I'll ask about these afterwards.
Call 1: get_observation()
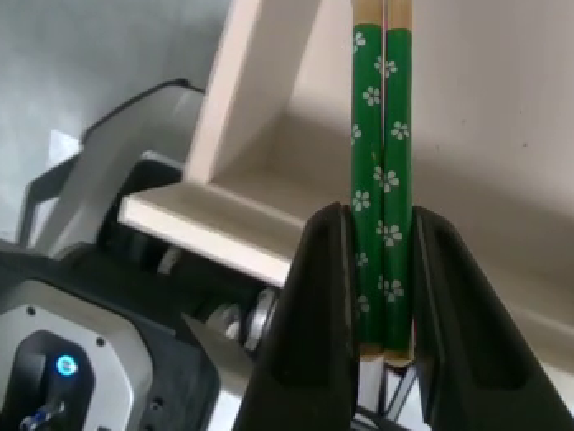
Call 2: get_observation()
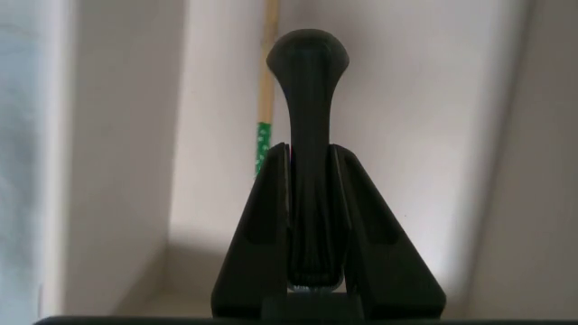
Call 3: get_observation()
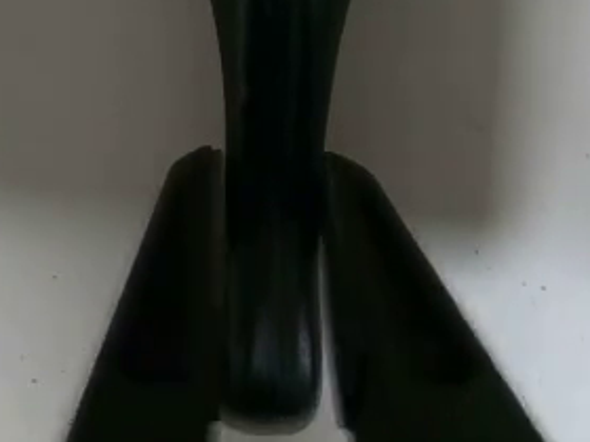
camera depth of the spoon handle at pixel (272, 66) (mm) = 106
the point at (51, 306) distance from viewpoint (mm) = 144
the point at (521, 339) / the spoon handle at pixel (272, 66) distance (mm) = 85
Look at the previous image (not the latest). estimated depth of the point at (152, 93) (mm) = 274
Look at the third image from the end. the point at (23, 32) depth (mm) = 1029
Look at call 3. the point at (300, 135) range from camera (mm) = 112
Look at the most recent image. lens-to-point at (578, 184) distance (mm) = 145
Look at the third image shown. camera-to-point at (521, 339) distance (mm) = 154
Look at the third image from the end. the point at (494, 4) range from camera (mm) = 442
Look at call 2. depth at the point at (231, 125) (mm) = 310
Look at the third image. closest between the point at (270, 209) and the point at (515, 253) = point at (270, 209)
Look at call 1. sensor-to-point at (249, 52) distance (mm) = 362
